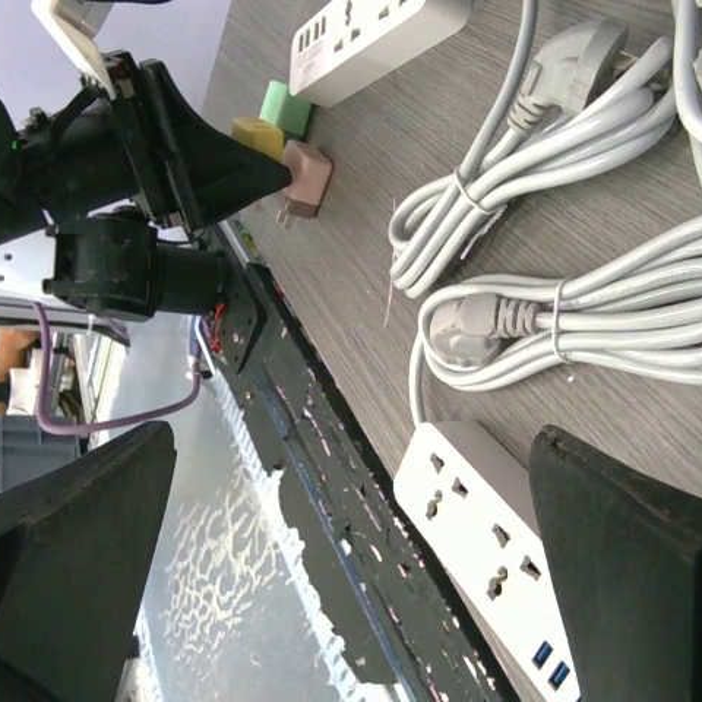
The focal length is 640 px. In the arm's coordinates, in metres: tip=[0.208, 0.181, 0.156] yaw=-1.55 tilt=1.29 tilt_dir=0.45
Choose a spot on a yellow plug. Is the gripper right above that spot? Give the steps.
Yellow plug: at (256, 135)
Spot straight below the gripper: (675, 450)
Offset right in the picture ≈ -0.246 m
Offset up in the picture ≈ 0.227 m
Picture right, in the arm's axes = (cos(yaw), sin(yaw)) = (cos(-1.55), sin(-1.55)) = (0.021, -1.000)
Picture up, in the arm's axes = (-sin(yaw), cos(yaw)) = (1.000, 0.021)
Move = offset right × picture right + offset up × picture up = -0.246 × (0.021, -1.000) + 0.227 × (1.000, 0.021) = (0.222, 0.251) m
New position = tip + move = (0.208, 0.181) + (0.222, 0.251) = (0.430, 0.432) m
Length of the move = √(0.222² + 0.251²) = 0.335 m
Lined up (within 0.02 m)? 0.335 ≥ 0.02, so no
